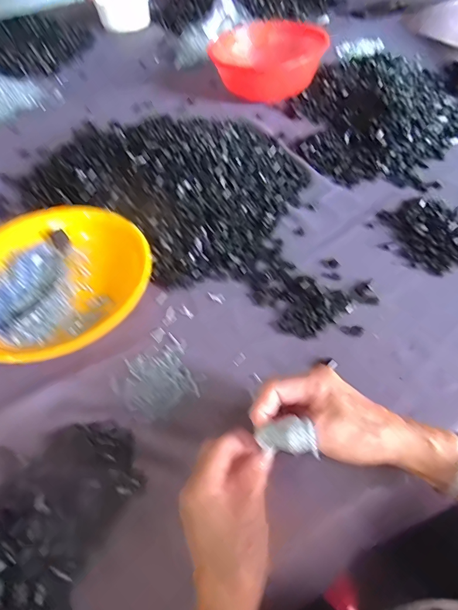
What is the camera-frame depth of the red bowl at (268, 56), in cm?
80.8
